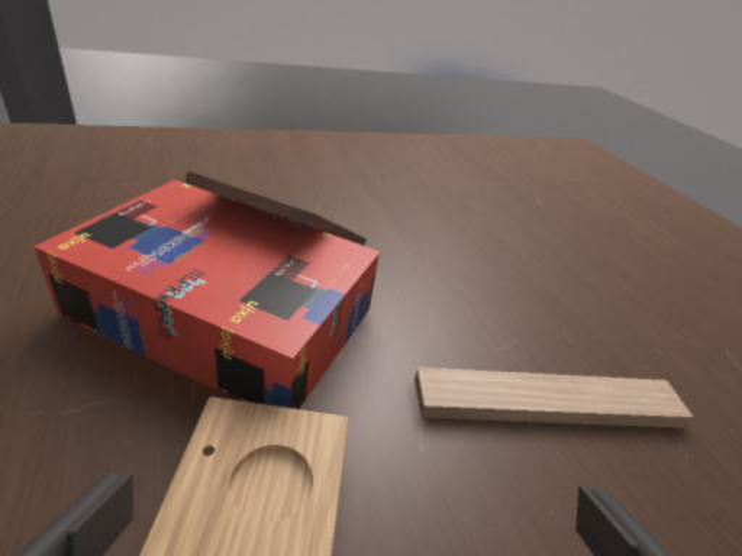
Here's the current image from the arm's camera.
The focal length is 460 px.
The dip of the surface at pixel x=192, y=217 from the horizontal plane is 0°.
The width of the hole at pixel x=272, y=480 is 1.1 inches.
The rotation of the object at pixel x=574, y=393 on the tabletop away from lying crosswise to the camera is 3°.
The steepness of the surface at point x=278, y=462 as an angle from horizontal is 0°.
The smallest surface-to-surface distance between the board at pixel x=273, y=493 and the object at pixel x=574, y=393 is 1.5 inches.
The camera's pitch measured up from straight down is 54°.
